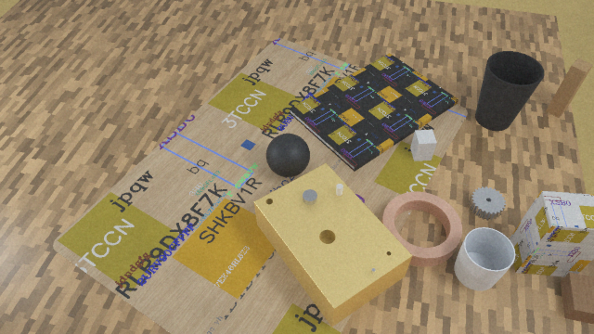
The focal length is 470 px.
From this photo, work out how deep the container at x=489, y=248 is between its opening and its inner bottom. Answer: 6 cm
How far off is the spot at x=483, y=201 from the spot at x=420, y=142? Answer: 12 cm
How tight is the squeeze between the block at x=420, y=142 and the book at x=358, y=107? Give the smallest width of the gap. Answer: 2 cm
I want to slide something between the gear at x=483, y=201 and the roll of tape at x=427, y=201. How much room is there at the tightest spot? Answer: 4 cm
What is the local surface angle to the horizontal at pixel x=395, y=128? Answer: 0°
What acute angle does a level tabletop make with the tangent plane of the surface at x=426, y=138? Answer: 2°
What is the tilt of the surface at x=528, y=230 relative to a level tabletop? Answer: 90°
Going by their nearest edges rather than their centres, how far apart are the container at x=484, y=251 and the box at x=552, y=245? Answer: 2 cm
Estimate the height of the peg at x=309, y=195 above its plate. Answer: 1 cm
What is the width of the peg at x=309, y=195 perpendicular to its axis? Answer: 2 cm
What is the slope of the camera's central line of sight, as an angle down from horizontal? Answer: 51°
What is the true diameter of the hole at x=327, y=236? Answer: 2 cm
